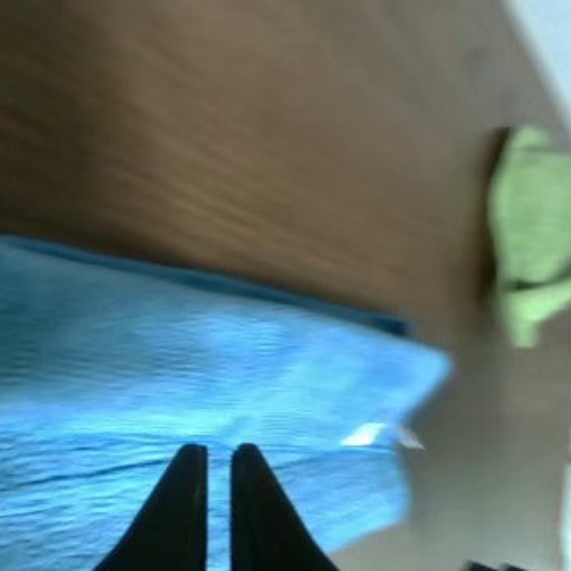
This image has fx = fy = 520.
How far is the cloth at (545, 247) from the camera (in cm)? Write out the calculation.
Real size: about 16.4 cm
Endpoints: (538, 129), (550, 316)
Apparent size = sqrt((550 - 538)^2 + (316 - 129)^2) = 187 px
Depth = focal length * real size / apparent size = 520 * 16.4 / 187 = 45.6 cm
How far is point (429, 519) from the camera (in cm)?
38.2
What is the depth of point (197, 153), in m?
0.19
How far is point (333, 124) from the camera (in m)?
0.26
